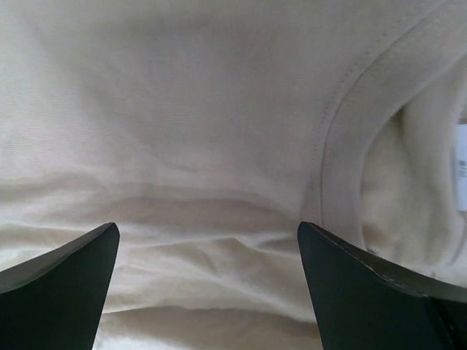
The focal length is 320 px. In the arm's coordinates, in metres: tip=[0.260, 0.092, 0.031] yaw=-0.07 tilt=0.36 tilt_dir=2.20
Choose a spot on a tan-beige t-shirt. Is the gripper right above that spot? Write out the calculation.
Tan-beige t-shirt: pixel (193, 116)
Where the gripper would land: (216, 204)
Error right in the picture ≈ -0.011 m
Error up in the picture ≈ 0.047 m
Picture right, in the arm's axes = (cos(yaw), sin(yaw)) = (cos(-0.07), sin(-0.07)) = (0.998, -0.070)
Picture up, in the arm's axes = (-sin(yaw), cos(yaw)) = (0.070, 0.998)
Move = error right × picture right + error up × picture up = -0.011 × (0.998, -0.070) + 0.047 × (0.070, 0.998) = (-0.008, 0.048) m
New position = tip + move = (0.260, 0.092) + (-0.008, 0.048) = (0.252, 0.140) m
Distance to move = √((-0.008)² + 0.048²) = 0.049 m
Lined up (within 0.02 m)? 0.049 ≥ 0.02, so no
